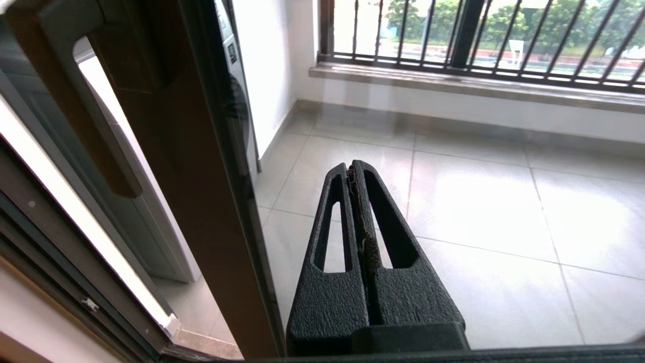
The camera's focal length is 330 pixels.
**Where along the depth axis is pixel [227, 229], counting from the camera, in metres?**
around 0.325 m

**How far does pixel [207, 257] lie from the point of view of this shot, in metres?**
around 0.369 m

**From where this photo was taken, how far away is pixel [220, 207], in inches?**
around 12.0 in

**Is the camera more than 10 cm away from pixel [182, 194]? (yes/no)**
yes

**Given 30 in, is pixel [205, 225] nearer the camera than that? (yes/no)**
yes

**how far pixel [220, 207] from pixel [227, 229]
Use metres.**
around 0.030 m

